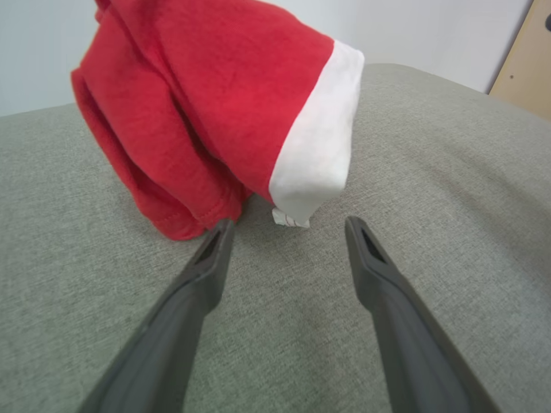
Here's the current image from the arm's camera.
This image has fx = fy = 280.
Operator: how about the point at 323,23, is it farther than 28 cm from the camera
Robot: yes
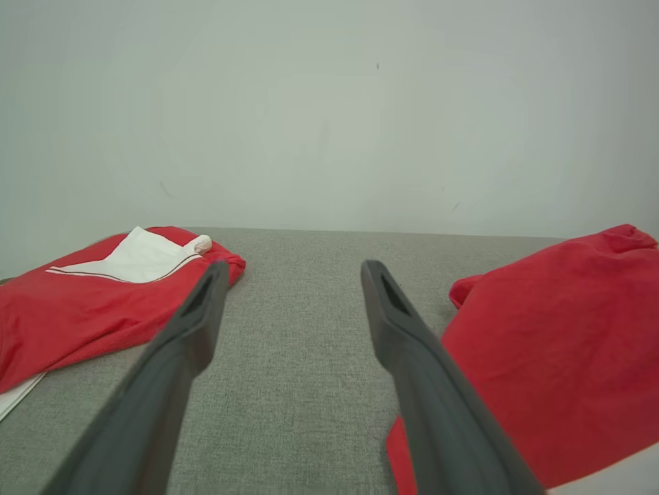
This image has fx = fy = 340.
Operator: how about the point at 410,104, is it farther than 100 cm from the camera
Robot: no
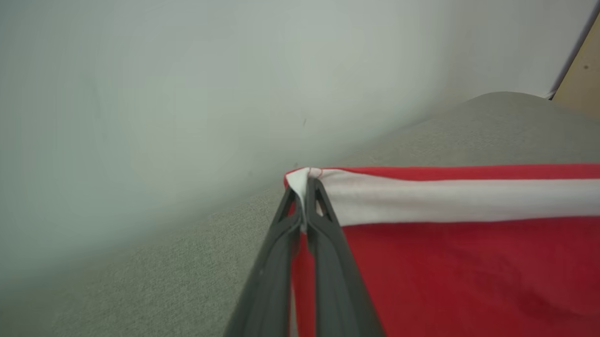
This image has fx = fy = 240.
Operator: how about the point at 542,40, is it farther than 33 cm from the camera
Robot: yes
